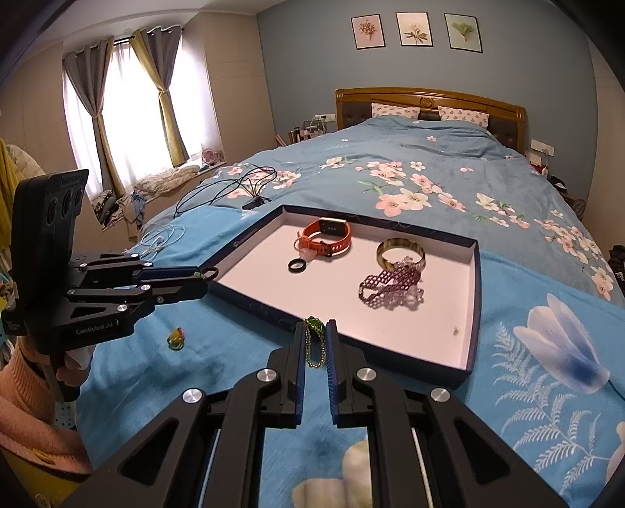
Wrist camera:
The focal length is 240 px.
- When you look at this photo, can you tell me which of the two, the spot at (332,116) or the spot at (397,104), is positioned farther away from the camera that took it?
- the spot at (332,116)
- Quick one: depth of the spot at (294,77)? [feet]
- 6.7 feet
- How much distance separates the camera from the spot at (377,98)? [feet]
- 5.7 feet
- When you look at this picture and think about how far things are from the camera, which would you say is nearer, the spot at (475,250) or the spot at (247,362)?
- the spot at (247,362)
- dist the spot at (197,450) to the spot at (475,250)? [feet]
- 1.0 feet
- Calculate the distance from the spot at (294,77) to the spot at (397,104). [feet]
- 4.1 feet
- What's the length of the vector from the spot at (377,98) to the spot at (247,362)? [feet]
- 7.7 feet
